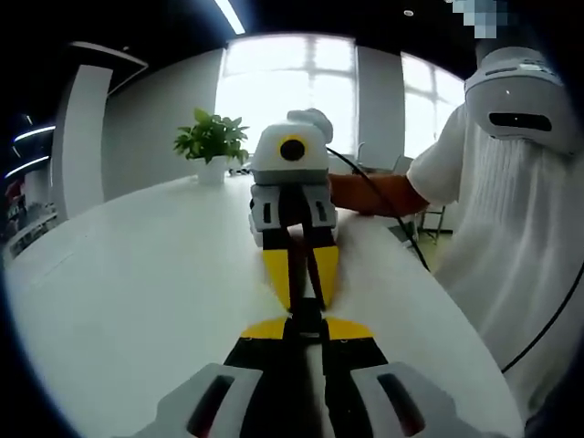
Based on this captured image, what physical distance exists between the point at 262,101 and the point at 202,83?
87.7 cm

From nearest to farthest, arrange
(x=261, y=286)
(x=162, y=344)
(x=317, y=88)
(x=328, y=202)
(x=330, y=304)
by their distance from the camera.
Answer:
(x=162, y=344) → (x=330, y=304) → (x=261, y=286) → (x=328, y=202) → (x=317, y=88)

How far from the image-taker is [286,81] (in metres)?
1.81

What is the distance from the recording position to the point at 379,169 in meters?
2.06

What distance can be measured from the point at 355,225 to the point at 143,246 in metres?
0.34

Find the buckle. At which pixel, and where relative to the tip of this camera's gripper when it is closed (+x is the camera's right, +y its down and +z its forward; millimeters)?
(307,308), offset (8, 9, 11)

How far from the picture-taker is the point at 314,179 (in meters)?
0.20

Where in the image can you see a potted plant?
[212, 144]

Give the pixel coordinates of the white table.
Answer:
(137, 292)

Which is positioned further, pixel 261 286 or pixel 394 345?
pixel 261 286

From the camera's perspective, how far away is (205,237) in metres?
0.26

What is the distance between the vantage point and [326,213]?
18.5 centimetres

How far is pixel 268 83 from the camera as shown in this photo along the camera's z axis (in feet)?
5.97

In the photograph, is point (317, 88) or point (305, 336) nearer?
point (305, 336)

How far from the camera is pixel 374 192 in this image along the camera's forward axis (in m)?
0.31

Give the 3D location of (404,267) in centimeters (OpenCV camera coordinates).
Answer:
(11.9, 4.4, 19.3)

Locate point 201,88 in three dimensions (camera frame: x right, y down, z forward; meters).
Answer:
(-1.238, -1.766, 1.698)

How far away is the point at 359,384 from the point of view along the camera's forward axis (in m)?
0.05

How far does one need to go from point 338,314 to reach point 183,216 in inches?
14.05

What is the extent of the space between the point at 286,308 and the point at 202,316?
6.7cm
